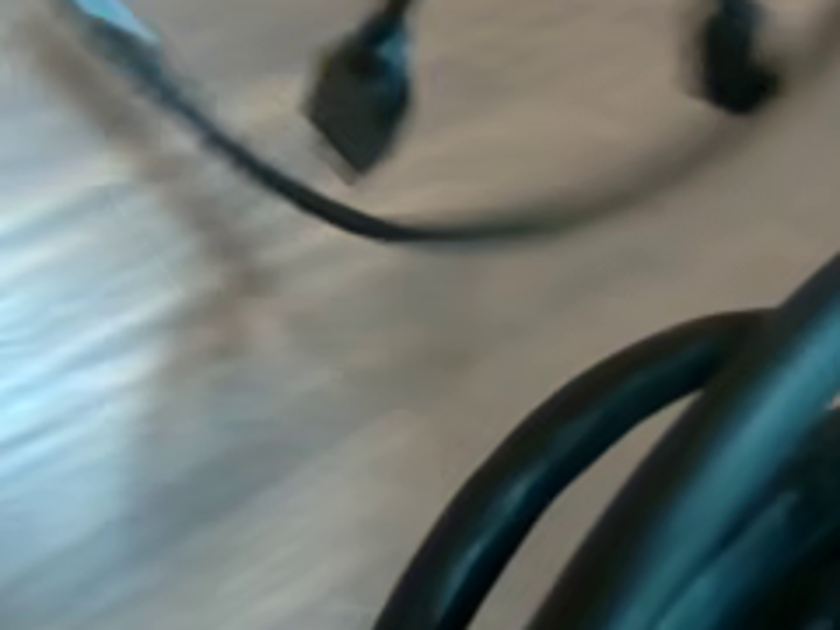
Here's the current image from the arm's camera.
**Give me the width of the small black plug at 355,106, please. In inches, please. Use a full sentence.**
The small black plug at 355,106 measures 0.9 inches across.

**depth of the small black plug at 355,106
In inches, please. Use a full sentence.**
The distance from the camera to the small black plug at 355,106 is 10.8 inches.

